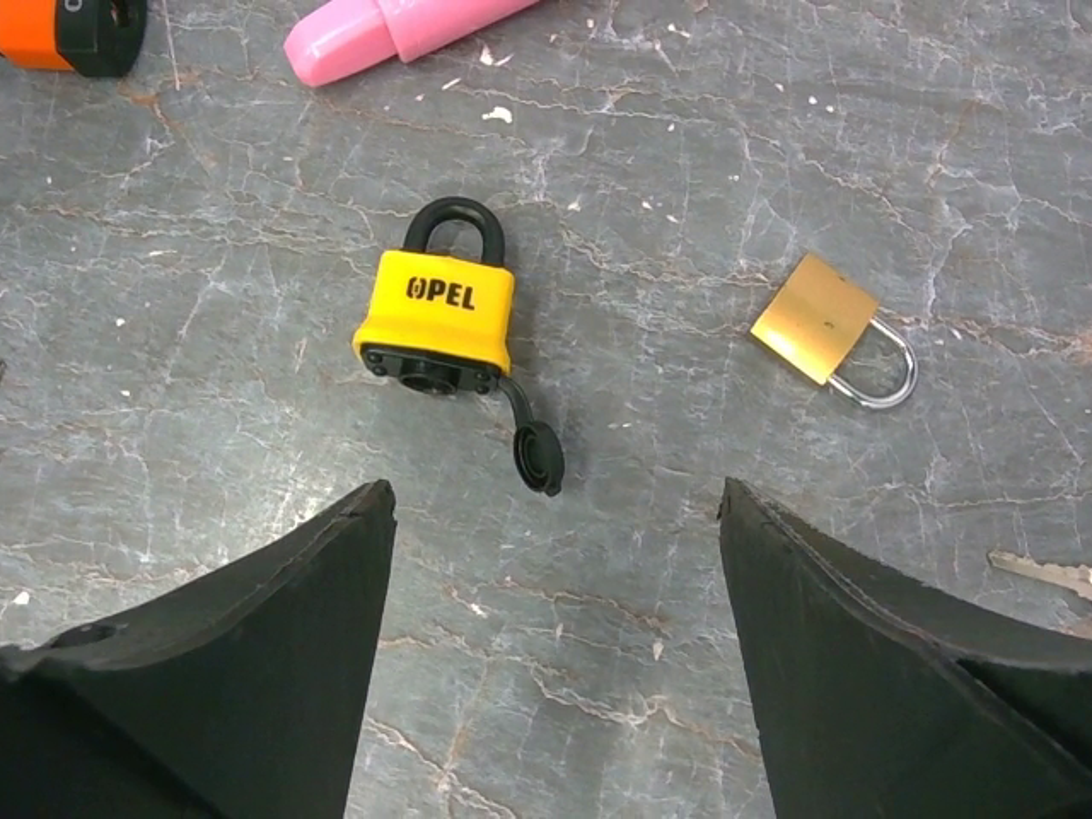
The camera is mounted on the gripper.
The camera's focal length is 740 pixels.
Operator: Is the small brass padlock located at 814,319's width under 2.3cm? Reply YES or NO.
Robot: NO
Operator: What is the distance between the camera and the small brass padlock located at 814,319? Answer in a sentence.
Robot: In this image, the depth of the small brass padlock located at 814,319 is roughly 9.7in.
